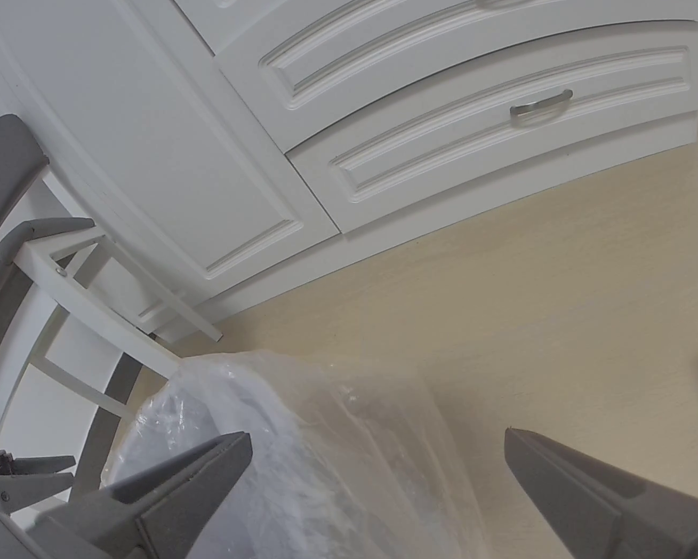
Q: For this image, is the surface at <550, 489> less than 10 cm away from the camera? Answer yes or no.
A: Yes
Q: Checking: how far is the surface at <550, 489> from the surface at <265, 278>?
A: 64.4 cm
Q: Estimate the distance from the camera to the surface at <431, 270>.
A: 45.9 cm
